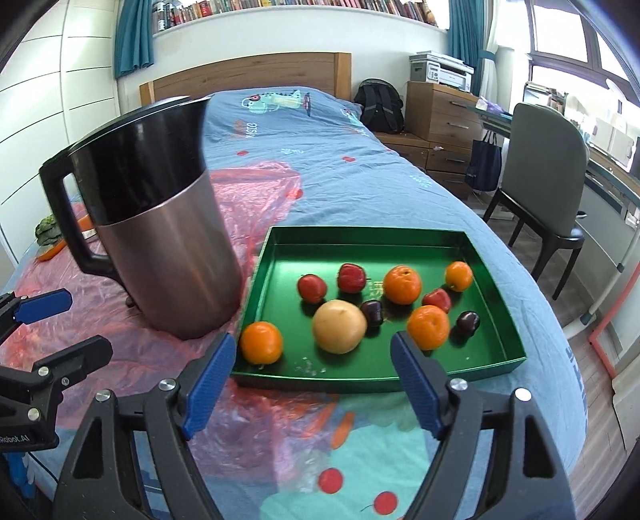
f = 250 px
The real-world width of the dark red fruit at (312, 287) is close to 3.3 cm.
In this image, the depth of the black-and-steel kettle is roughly 14.2 cm.
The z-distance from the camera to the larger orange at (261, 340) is 21.0 cm.
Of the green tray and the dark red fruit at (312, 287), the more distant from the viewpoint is the green tray.
